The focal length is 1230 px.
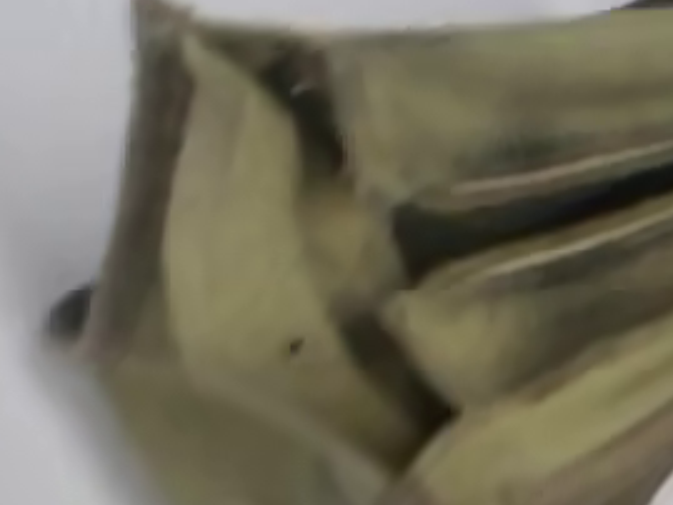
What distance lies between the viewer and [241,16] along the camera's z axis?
45.7cm

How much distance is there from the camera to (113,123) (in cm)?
43.1

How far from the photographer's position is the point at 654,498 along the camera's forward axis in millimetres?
430

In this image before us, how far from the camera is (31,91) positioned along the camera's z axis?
1.400 feet

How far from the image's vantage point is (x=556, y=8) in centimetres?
49.3

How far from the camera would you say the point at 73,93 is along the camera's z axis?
1.411 feet
